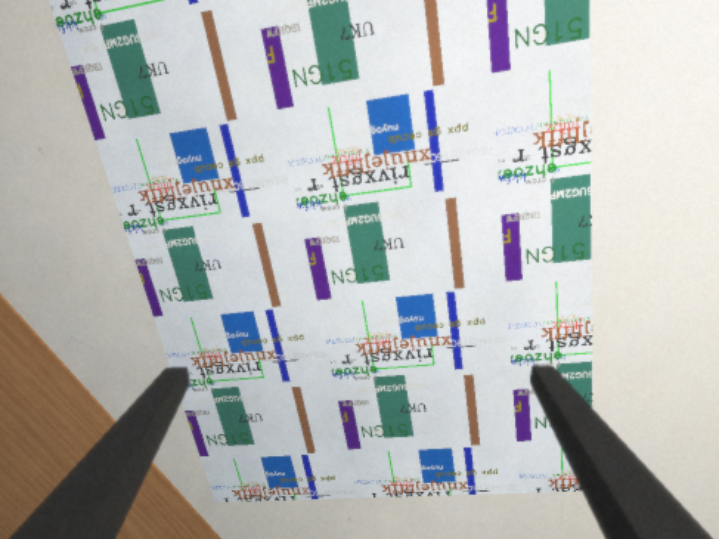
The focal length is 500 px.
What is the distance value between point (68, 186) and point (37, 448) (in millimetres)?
164

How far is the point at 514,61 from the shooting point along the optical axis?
19.3 cm

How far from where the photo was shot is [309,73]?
0.671ft

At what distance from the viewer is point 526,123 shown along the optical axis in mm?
200

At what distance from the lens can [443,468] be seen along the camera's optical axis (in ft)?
0.868

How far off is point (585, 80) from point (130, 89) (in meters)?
0.186

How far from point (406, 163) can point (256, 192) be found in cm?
6.8

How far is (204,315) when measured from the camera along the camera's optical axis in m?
0.251

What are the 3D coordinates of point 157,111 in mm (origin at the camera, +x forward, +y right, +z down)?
(218, -87, -68)

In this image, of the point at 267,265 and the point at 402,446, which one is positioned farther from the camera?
the point at 402,446

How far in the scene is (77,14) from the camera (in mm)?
209

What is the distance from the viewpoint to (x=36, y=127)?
228mm

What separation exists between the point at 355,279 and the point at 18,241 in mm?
168

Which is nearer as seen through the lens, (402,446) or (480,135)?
(480,135)

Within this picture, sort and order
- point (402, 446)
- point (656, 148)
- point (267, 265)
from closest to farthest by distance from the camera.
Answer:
point (656, 148)
point (267, 265)
point (402, 446)

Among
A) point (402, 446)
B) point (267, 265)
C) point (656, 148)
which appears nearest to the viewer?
point (656, 148)

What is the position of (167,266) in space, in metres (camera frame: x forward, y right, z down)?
(0.244, -0.093, -0.001)

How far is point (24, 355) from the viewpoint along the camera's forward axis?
273 mm

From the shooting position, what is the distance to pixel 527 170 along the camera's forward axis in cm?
20.6

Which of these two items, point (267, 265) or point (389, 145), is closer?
point (389, 145)

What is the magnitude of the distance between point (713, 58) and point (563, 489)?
0.208m

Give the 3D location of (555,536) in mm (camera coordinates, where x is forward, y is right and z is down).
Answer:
(271, 107, 145)

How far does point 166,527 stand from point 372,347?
182mm
